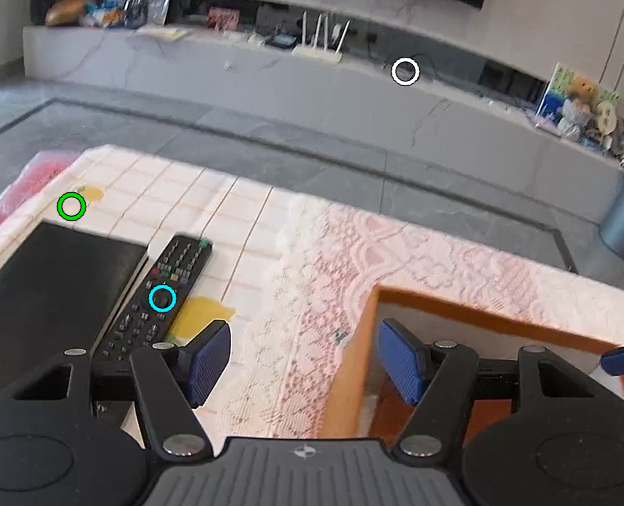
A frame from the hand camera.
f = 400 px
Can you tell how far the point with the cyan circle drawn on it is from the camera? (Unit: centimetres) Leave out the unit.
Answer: 31.1
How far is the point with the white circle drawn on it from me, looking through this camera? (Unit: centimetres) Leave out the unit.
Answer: 154.8
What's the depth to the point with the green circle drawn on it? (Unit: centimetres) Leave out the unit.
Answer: 38.7
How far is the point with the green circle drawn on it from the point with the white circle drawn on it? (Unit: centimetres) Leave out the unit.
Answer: 150.9
